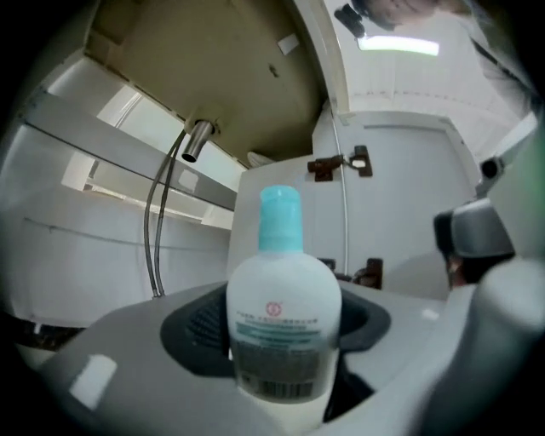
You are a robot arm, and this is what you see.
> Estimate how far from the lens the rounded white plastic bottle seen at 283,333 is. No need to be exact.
62 mm
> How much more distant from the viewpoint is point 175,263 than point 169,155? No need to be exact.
83 mm
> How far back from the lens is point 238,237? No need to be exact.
270 mm
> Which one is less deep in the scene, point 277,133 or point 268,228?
point 268,228
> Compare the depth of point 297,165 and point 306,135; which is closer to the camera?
point 297,165
